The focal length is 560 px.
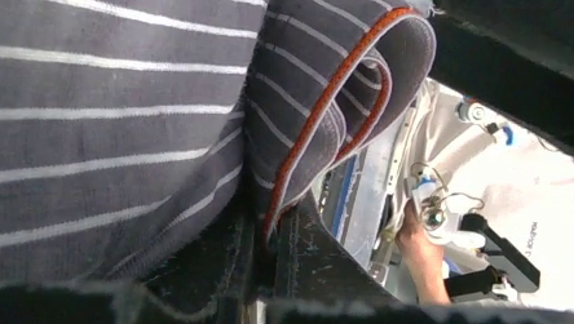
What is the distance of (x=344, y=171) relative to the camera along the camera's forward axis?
0.355 meters

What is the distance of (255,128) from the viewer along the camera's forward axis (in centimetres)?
11.9

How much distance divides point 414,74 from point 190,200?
68mm

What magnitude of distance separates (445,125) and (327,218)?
0.886 m

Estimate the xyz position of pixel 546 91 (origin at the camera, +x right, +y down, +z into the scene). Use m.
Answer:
(0.088, -0.024, 0.185)

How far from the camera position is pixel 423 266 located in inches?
41.83

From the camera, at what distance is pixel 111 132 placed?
7.9 centimetres

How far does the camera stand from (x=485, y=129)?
115.3cm

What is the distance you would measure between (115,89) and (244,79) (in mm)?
38

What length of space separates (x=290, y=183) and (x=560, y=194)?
3.851 feet

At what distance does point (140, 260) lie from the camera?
9.3 cm

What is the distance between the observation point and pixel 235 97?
0.358ft

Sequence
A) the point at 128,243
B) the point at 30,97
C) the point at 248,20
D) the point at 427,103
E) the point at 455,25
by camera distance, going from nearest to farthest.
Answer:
1. the point at 30,97
2. the point at 128,243
3. the point at 248,20
4. the point at 455,25
5. the point at 427,103

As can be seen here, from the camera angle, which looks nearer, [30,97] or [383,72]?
[30,97]

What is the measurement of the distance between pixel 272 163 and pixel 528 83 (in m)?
0.113

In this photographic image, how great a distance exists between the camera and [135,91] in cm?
8.1

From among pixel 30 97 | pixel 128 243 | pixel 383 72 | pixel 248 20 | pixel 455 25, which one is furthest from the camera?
pixel 455 25

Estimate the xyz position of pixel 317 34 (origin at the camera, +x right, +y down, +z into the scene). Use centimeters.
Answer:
(0.6, -2.7, 11.4)

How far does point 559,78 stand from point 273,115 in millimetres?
120

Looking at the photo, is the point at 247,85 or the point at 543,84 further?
the point at 543,84

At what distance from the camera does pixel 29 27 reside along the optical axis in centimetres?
6.2

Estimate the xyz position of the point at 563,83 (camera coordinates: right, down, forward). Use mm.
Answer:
(94, -27, 185)

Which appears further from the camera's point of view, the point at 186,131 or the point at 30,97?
the point at 186,131
